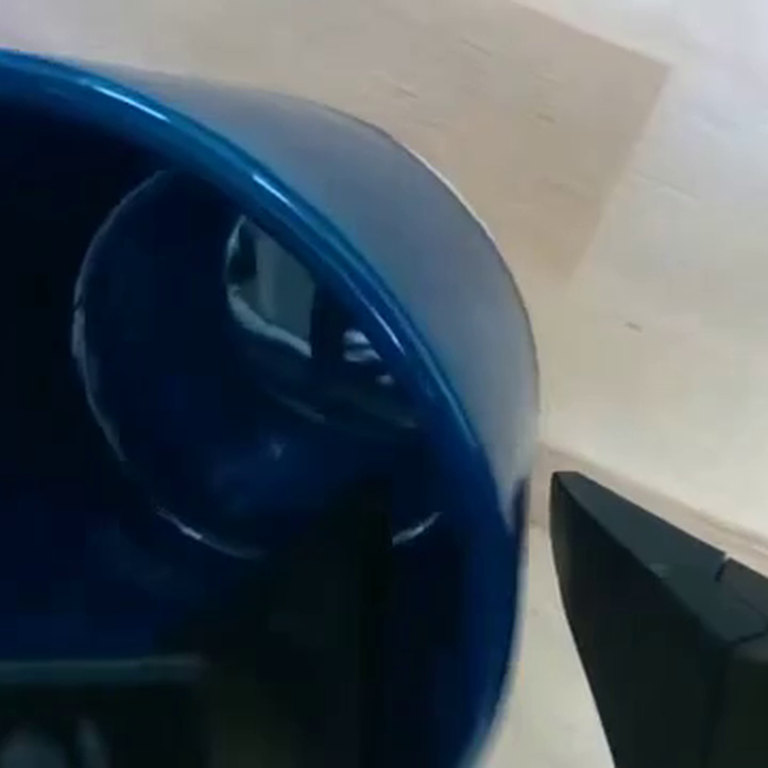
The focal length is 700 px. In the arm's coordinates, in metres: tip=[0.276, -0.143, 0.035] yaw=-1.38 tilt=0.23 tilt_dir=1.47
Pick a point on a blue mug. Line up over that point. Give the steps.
Blue mug: pixel (54, 440)
Where the gripper would land: (490, 499)
Gap right in the image ≈ -0.091 m
Gap up in the image ≈ -0.004 m
Image right, in the arm's axes = (cos(yaw), sin(yaw)) = (cos(-1.38), sin(-1.38)) = (0.190, -0.982)
Image up, in the arm's axes = (-sin(yaw), cos(yaw)) = (0.982, 0.190)
Move = gap right × image right + gap up × image up = -0.091 × (0.190, -0.982) + (-0.004) × (0.982, 0.190) = (-0.021, 0.089) m
Goal = tip + move = (0.276, -0.143) + (-0.021, 0.089) = (0.255, -0.054) m
Distance to move = √((-0.021)² + 0.089²) = 0.091 m
Lined up already (within 0.02 m)? 0.091 ≥ 0.02, so no
